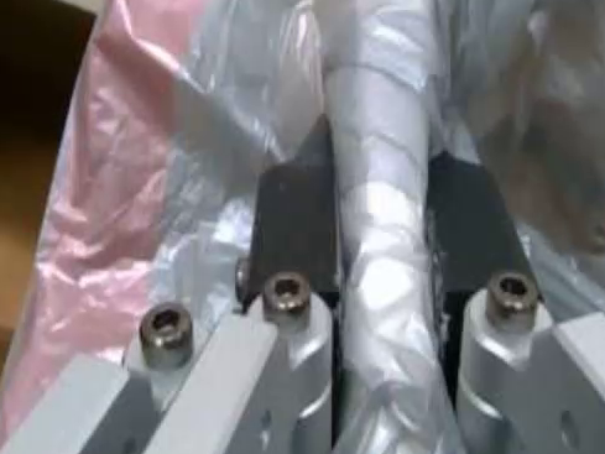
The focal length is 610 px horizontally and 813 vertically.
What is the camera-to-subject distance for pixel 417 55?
0.122 metres

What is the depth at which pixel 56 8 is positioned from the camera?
62.9 cm

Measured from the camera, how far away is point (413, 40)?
122mm

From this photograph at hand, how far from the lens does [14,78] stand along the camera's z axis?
638 millimetres
